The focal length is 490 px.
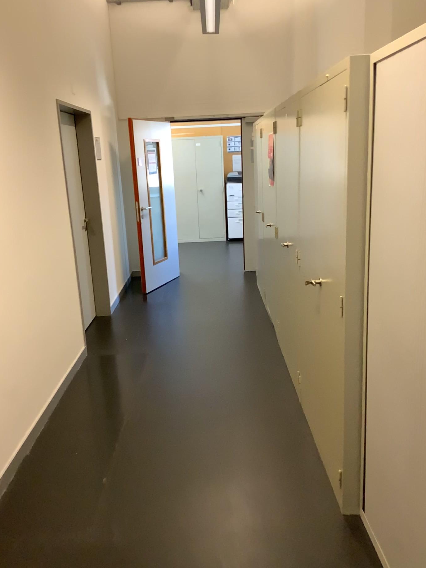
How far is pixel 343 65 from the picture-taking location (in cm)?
187

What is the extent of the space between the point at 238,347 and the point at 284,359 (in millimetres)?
595

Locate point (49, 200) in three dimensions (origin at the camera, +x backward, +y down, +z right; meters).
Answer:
(-3.29, -0.56, -1.09)

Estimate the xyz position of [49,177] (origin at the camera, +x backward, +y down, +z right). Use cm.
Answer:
(-330, -72, -110)

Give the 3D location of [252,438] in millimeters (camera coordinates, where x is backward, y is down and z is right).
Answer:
(-2839, 881, 225)

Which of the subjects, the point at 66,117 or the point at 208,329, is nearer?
the point at 66,117

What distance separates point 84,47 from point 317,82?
3082 mm

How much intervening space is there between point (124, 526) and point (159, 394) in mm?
1252

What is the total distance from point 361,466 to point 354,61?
1.63m

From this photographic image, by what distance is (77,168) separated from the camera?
454 cm

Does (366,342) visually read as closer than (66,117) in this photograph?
Yes

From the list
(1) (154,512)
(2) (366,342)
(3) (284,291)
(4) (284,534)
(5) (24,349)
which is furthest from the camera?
(3) (284,291)

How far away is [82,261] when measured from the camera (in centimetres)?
441

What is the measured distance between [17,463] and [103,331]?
212 centimetres

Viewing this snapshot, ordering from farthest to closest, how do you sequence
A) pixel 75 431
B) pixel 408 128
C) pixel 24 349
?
pixel 75 431
pixel 24 349
pixel 408 128

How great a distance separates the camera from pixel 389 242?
1603mm

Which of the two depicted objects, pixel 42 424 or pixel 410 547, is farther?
pixel 42 424

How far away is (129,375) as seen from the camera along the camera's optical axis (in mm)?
3724

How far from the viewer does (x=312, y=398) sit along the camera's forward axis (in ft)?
8.57

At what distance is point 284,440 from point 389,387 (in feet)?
4.09

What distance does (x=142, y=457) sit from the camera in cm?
271

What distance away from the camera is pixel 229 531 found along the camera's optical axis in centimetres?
215

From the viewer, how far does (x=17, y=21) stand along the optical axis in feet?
9.26
